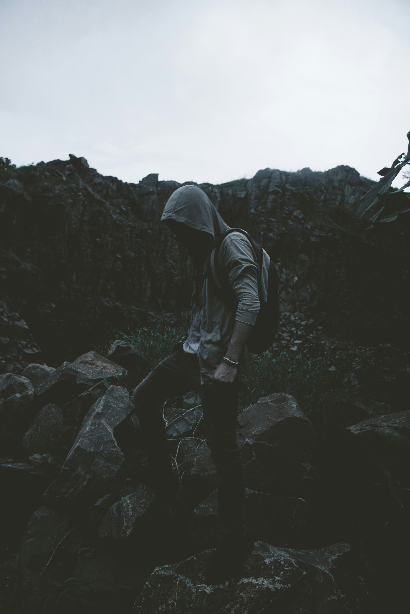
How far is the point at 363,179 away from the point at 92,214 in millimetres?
6143

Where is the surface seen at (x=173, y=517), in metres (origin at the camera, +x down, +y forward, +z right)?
(1.40, 2.14, -0.21)

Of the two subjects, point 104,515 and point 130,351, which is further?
point 130,351

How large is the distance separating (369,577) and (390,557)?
17cm

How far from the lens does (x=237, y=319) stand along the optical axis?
157 centimetres

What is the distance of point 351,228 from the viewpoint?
635cm

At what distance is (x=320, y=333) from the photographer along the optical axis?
509cm

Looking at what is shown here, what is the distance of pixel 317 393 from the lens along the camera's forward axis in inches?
134

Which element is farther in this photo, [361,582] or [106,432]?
[106,432]

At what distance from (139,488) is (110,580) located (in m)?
0.50

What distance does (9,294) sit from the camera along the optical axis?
4852 mm

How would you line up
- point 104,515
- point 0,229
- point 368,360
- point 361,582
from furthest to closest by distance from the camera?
point 0,229 → point 368,360 → point 104,515 → point 361,582

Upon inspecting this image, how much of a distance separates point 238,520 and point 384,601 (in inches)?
38.9

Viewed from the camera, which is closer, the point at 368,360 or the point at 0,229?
the point at 368,360

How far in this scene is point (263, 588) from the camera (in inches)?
61.9

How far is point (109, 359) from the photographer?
3977 mm

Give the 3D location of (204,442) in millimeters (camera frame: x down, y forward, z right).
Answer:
(1114, 2633, -6)

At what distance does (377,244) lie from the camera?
5.72m

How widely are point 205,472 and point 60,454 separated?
1.33 meters

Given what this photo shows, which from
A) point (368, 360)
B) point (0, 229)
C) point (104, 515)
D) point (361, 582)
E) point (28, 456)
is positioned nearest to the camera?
point (361, 582)

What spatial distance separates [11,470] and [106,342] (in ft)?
8.53

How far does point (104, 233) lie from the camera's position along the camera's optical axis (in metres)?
5.88

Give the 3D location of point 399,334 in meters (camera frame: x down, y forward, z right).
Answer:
(0.37, 4.36, 2.64)
